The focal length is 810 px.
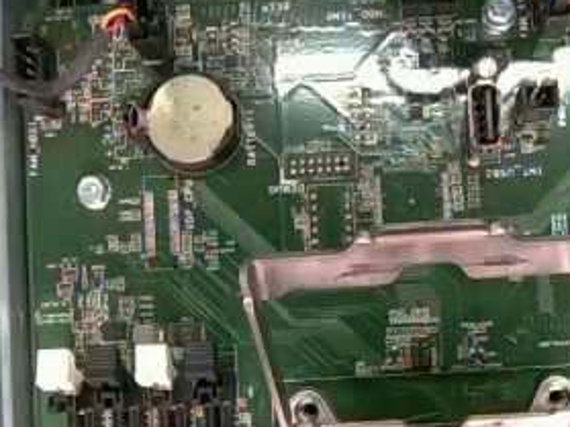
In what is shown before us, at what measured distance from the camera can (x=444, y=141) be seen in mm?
184

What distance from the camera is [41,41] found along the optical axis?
0.198 metres

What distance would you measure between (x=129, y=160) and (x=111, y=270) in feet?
0.084

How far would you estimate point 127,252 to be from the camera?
191 millimetres

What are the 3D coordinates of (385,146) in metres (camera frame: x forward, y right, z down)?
(0.186, 0.023, -0.015)

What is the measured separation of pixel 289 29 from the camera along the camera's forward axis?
19.4cm

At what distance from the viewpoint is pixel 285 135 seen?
0.190 meters

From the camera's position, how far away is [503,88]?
0.602ft

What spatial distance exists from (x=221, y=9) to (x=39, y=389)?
0.096 meters

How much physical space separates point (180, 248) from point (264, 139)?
3.1cm

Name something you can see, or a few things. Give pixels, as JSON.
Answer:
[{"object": "cpu cover", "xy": [432, 270]}]

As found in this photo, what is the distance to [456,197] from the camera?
18.1 centimetres

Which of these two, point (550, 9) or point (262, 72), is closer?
point (550, 9)

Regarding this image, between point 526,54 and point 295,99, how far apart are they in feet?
0.176

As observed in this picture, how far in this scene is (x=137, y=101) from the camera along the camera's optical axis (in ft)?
0.626

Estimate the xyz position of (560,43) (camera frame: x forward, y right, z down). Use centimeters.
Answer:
(18.3, 6.3, -3.9)
